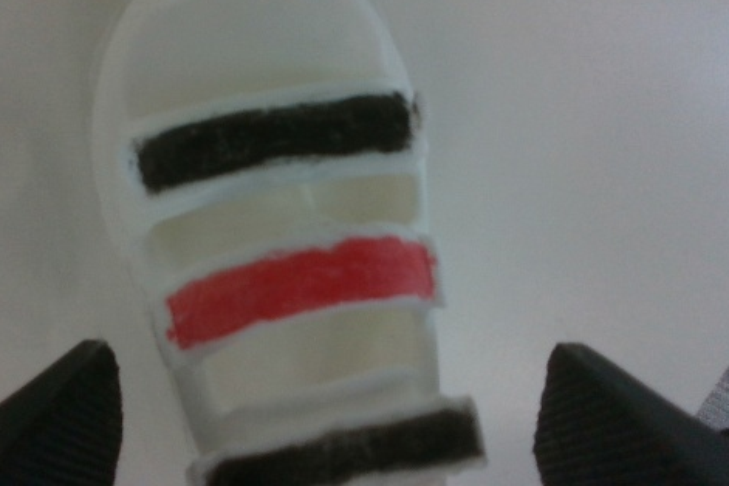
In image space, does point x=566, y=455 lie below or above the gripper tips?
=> below
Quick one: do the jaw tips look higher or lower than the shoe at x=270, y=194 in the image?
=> lower
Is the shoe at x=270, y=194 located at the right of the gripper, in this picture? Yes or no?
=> no
